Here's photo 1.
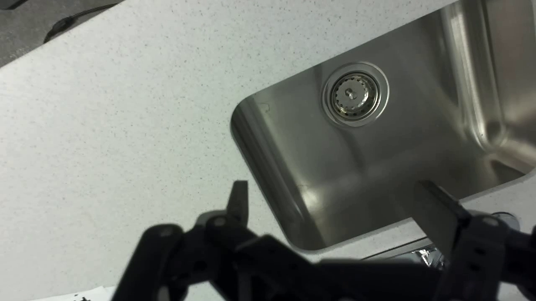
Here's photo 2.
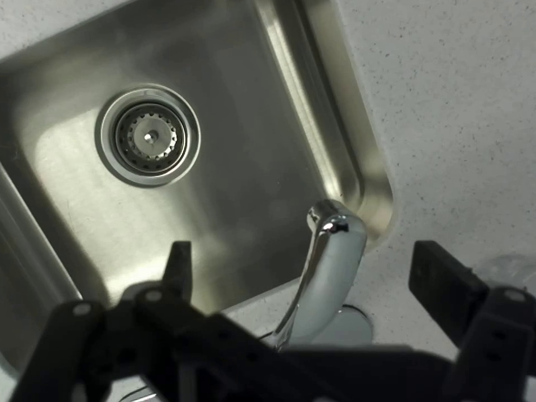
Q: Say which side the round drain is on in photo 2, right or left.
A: left
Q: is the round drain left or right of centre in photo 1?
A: right
